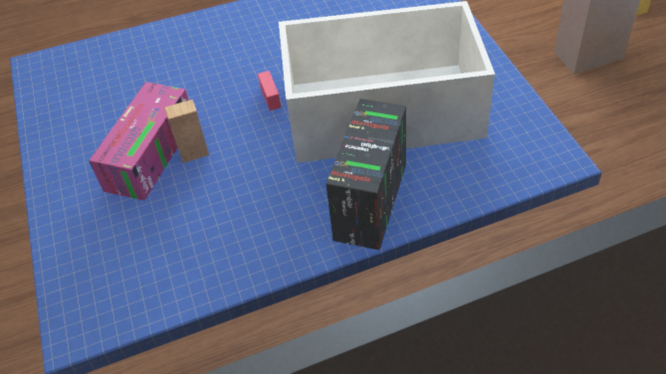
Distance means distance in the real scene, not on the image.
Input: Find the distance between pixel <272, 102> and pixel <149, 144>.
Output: 19.6 cm
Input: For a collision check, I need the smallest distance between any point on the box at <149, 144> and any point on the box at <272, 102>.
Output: 10.8 cm
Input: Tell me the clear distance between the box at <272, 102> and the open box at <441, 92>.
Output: 1.5 cm
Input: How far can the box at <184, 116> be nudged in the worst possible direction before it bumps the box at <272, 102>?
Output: 10.8 cm
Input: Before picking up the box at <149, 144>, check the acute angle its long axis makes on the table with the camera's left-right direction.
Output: 72°
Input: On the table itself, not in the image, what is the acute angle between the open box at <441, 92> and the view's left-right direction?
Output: 6°
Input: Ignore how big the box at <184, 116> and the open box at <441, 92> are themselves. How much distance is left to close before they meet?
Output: 12.1 cm
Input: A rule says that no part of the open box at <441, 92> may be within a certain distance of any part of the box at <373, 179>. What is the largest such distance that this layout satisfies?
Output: 0.6 cm
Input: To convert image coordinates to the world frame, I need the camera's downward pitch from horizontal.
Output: 51°
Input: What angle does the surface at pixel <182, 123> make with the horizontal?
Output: 90°
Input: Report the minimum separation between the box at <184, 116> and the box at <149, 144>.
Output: 0.5 cm
